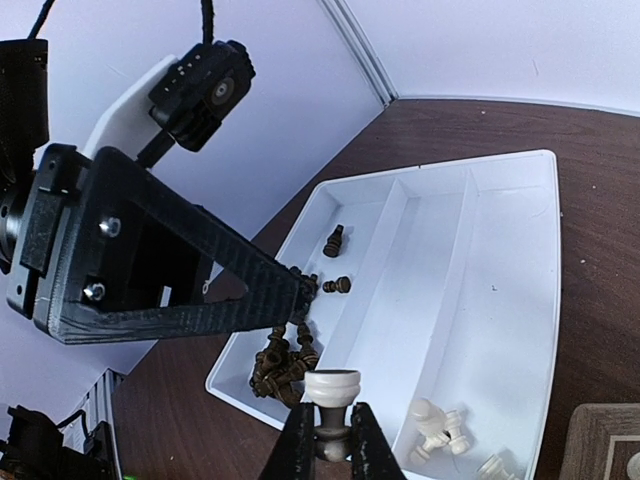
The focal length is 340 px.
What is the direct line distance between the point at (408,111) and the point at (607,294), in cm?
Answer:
42.3
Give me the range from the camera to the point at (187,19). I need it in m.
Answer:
0.405
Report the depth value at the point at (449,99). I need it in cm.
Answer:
47.8
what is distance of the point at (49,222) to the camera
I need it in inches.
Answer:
3.6
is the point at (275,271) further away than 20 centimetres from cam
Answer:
no
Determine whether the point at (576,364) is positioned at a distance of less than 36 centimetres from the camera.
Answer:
yes
